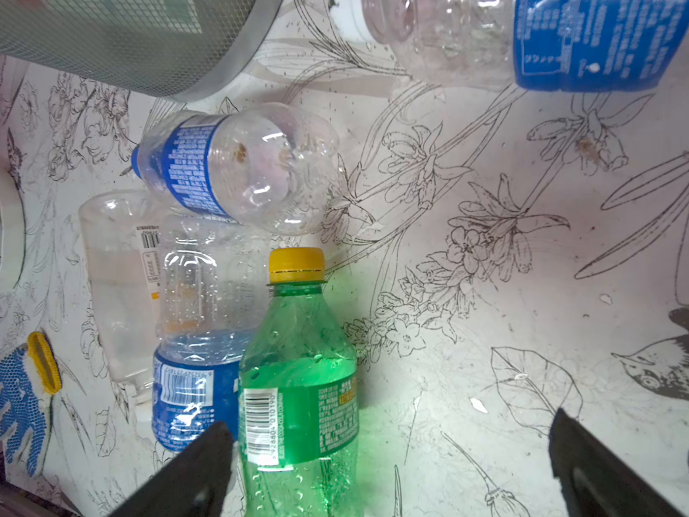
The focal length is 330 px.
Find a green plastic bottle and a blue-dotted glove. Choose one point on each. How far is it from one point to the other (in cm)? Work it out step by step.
Green plastic bottle: at (299, 419), depth ≈ 15.6 cm
Blue-dotted glove: at (23, 402), depth ≈ 42.2 cm
Gap in the image plane ≈ 43.7 cm
Depth gap = 42.2 − 15.6 = 26.6 cm
Distance = √(gap in the image plane² + depth gap²) = √(43.7² + 26.6²) = 51.2 cm
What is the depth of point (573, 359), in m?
0.148
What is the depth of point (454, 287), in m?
0.171
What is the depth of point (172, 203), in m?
0.199
